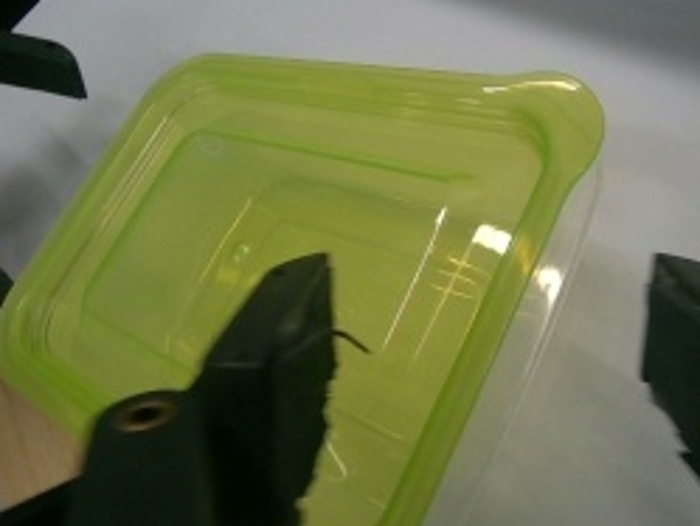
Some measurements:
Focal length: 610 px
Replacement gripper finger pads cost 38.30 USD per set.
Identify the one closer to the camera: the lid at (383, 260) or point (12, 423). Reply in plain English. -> Checking the lid at (383, 260) against point (12, 423), the one with less depth is the lid at (383, 260).
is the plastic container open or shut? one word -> Shut
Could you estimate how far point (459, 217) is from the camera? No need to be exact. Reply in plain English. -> The image puts point (459, 217) at a depth of 182 mm.
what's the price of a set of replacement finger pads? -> A set of replacement finger pads costs 38.30 USD.
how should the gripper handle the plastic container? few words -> Grip gently, avoid crushing it
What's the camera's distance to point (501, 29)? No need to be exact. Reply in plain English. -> Relative to the camera, point (501, 29) sits at a depth of 207 mm.
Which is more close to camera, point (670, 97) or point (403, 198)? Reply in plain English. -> Of point (670, 97) and point (403, 198), the shallower in depth is point (670, 97).
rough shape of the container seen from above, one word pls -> Rectangular
